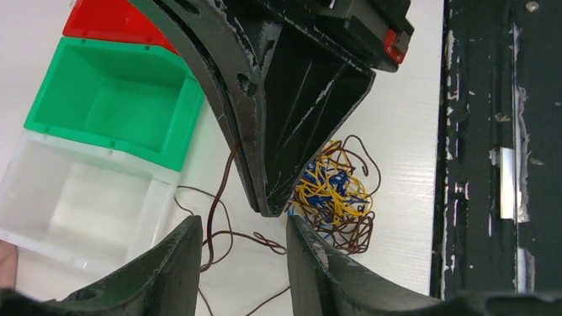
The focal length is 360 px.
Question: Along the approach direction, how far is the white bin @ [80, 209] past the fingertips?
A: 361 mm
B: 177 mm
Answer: B

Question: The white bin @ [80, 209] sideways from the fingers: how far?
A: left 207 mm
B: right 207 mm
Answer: A

